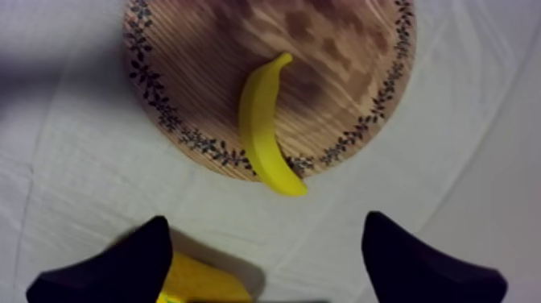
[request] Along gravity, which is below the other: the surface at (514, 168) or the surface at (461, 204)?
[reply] The surface at (461, 204)
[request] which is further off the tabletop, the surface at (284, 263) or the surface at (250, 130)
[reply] The surface at (250, 130)
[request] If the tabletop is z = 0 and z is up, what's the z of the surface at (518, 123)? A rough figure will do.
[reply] Approx. 38 mm
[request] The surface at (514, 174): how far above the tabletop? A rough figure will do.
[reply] Approx. 75 mm
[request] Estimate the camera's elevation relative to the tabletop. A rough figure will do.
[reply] Approx. 291 mm
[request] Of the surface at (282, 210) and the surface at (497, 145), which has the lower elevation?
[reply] The surface at (282, 210)
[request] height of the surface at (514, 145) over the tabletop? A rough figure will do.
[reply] Approx. 49 mm
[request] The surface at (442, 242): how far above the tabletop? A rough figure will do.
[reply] Approx. 41 mm
